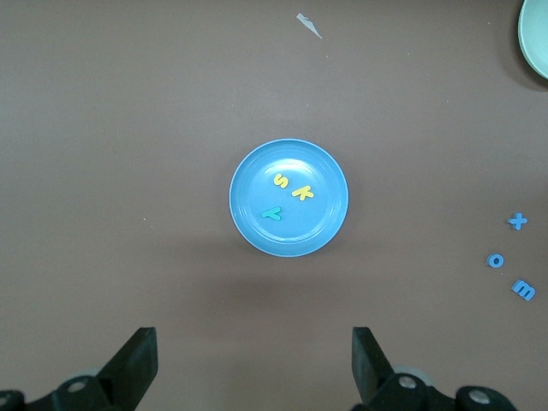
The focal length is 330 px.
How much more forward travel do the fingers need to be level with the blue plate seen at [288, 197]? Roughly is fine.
Around 41 cm to go.
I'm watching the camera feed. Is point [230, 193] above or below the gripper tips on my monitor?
In the 2D image, point [230, 193] is above the gripper tips.
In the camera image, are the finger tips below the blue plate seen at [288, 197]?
Yes.
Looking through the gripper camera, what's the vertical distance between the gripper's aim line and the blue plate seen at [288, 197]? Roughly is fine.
Should be 5 cm up.
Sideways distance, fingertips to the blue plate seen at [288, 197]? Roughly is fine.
Just about 3 cm to the right.
